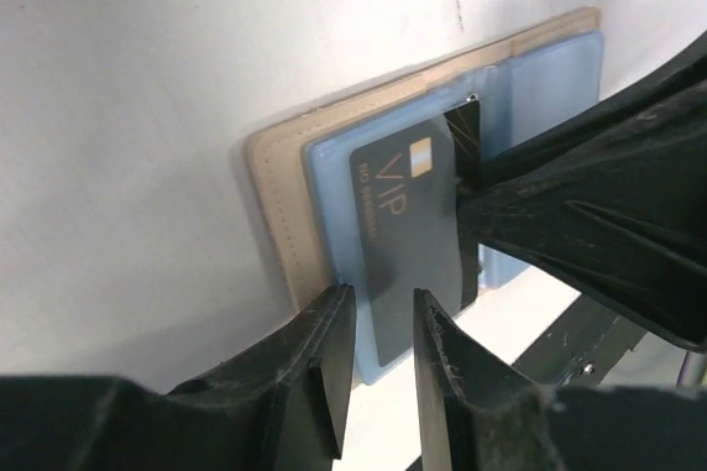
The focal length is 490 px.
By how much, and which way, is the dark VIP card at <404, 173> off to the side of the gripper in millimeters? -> right: 7 mm
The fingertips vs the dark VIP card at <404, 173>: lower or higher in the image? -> lower
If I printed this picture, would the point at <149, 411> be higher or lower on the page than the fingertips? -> lower
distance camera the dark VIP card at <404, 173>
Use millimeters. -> 148 mm
